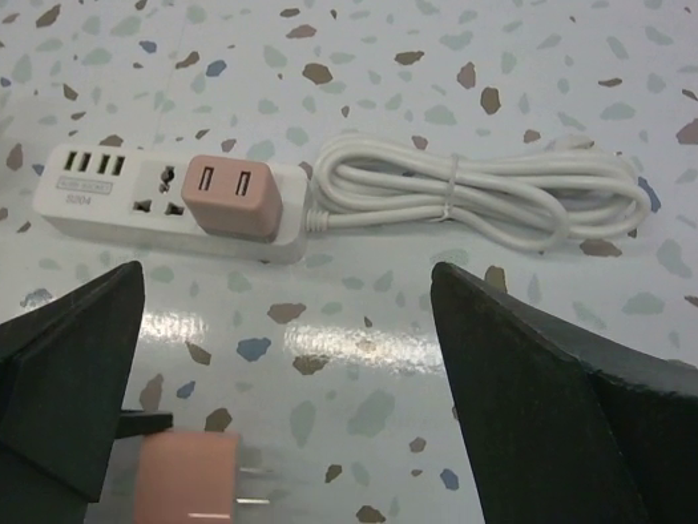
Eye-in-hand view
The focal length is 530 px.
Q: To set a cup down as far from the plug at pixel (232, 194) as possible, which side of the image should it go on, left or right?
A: right
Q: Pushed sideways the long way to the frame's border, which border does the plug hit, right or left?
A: right
